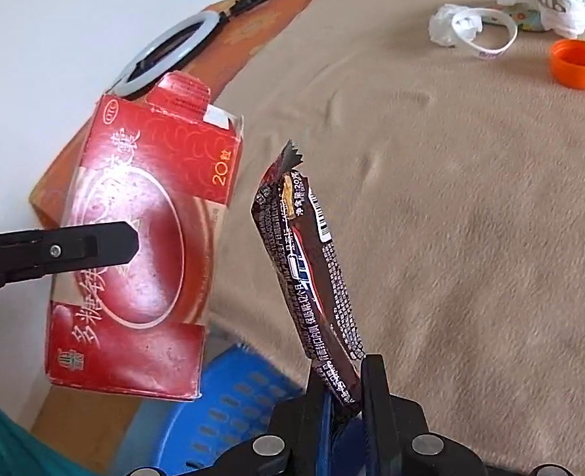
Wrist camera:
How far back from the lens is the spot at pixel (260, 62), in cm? about 46.2 cm
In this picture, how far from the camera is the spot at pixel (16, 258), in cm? about 12.8 cm
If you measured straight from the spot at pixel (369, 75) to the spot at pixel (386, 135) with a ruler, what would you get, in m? about 0.094 m
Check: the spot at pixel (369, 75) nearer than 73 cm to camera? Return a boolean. true
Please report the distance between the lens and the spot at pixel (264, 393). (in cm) about 34.4 cm
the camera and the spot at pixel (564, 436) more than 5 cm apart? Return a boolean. true
